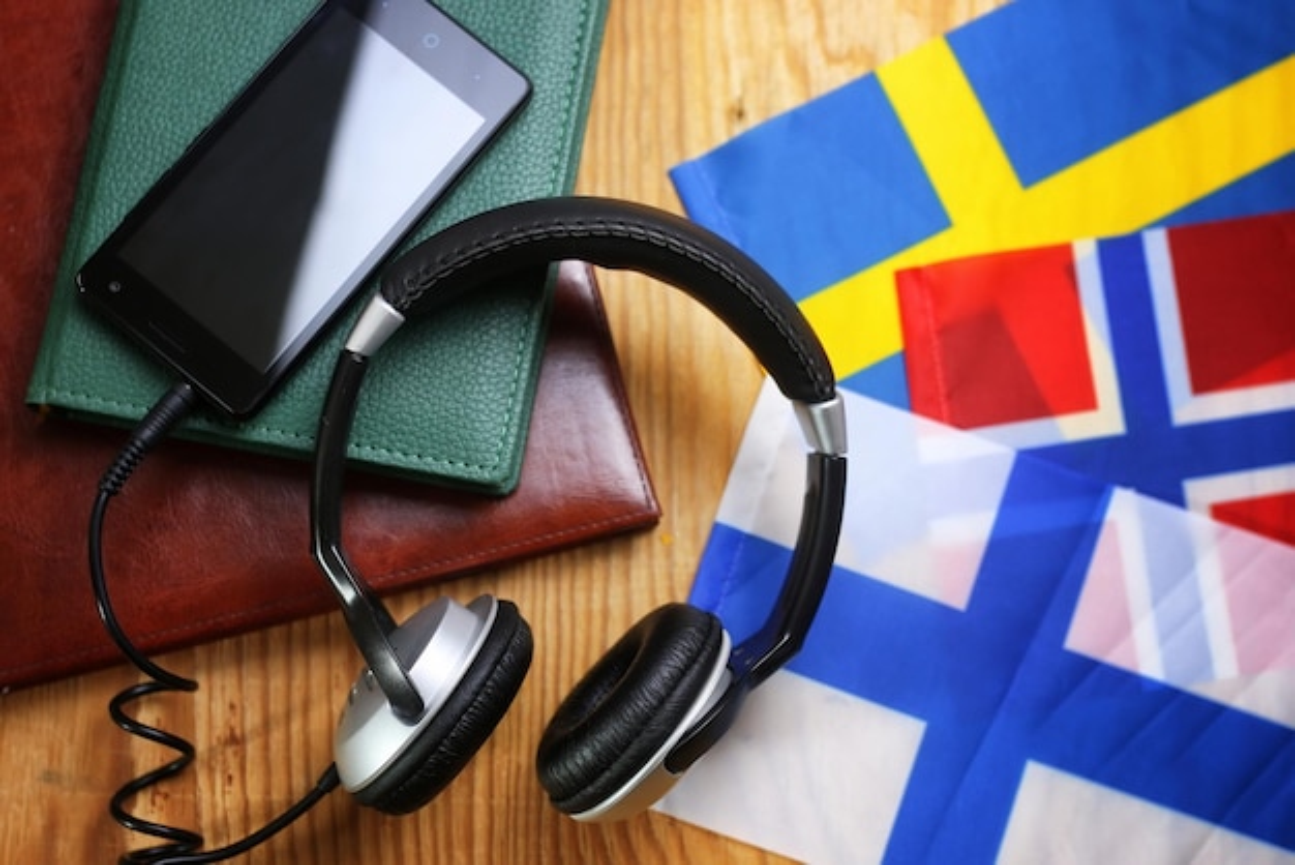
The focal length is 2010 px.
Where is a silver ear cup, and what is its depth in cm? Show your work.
Location: (452, 698)
Edge pixels: (358, 799), (512, 605)
Size in the image = sqrt((512 - 358)**2 + (799 - 605)**2) = 248 px
Actual size ~ 7.1 cm
Distance = focal length * actual size / size in the image = 2010 * 7.1 / 248 = 57.5 cm
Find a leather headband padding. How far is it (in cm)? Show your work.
Location: (619, 251)
Edge pixels: (420, 243), (801, 313)
Size in the image = sqrt((801 - 420)**2 + (313 - 243)**2) = 387 px
Actual size ~ 11.4 cm
Distance = focal length * actual size / size in the image = 2010 * 11.4 / 387 = 59.2 cm
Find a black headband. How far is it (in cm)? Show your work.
Location: (648, 257)
Edge pixels: (354, 327), (842, 468)
Size in the image = sqrt((842 - 354)**2 + (468 - 327)**2) = 508 px
Actual size ~ 15.0 cm
Distance = focal length * actual size / size in the image = 2010 * 15.0 / 508 = 59.4 cm
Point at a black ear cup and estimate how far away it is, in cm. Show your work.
Location: (458, 721)
Edge pixels: (387, 812), (528, 625)
Size in the image = sqrt((528 - 387)**2 + (812 - 625)**2) = 234 px
Actual size ~ 6.7 cm
Distance = focal length * actual size / size in the image = 2010 * 6.7 / 234 = 57.6 cm
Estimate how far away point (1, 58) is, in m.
0.67
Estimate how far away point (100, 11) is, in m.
0.68
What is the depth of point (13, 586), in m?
0.65
